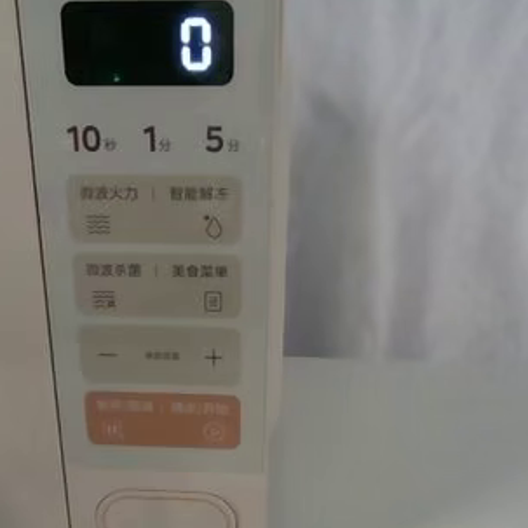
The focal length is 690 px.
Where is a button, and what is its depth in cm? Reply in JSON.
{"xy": [166, 521], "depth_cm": 27.8}
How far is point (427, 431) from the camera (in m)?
0.432
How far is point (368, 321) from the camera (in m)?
0.613
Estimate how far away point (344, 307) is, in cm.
61.1
